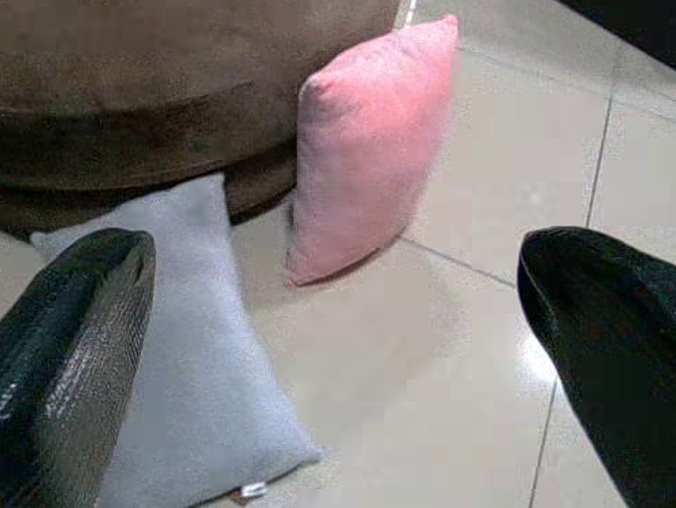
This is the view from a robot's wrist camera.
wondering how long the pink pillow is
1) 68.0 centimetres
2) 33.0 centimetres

2

